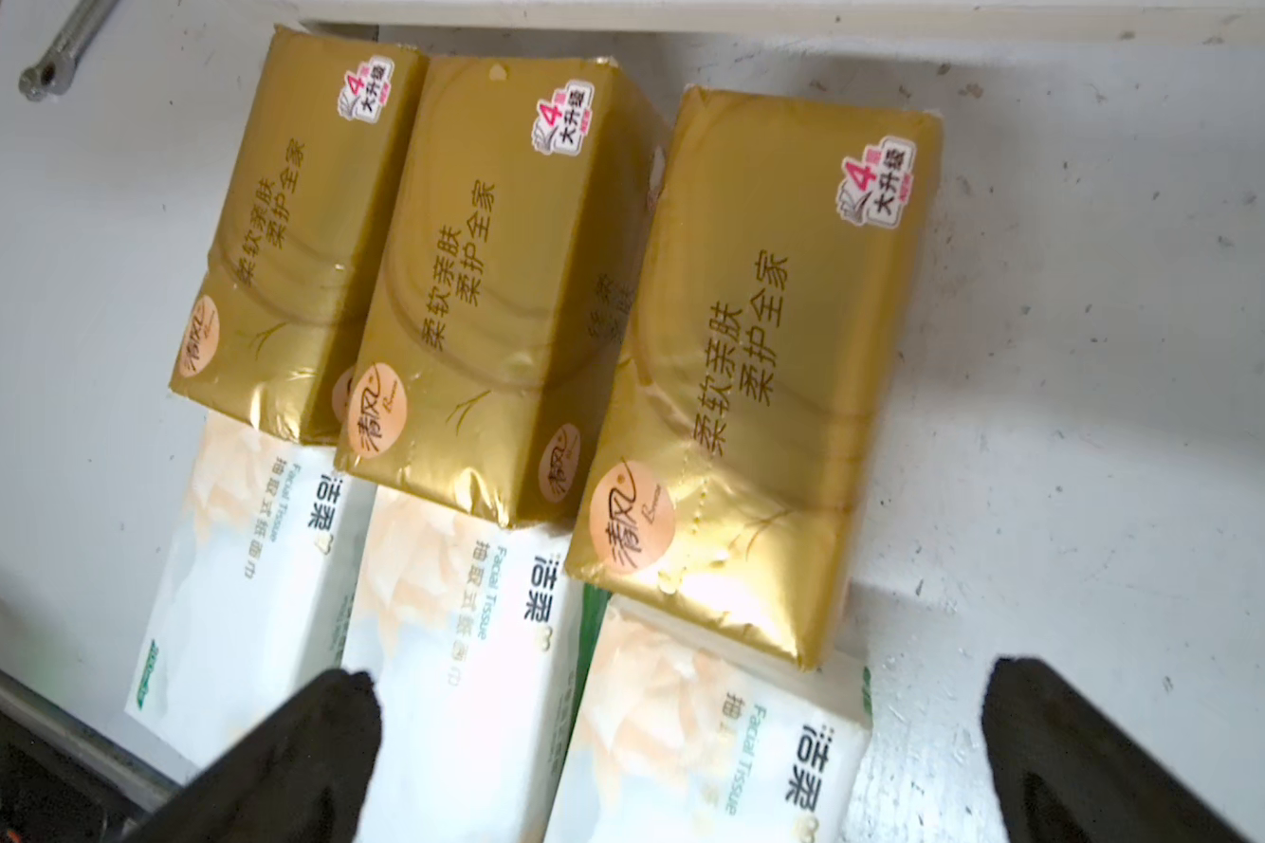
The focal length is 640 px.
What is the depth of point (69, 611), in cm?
36.8
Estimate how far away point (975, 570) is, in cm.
22.9
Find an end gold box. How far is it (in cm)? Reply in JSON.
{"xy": [269, 346], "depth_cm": 24.8}
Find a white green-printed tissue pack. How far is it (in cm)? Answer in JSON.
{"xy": [705, 785], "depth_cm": 19.6}
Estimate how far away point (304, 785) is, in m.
0.082
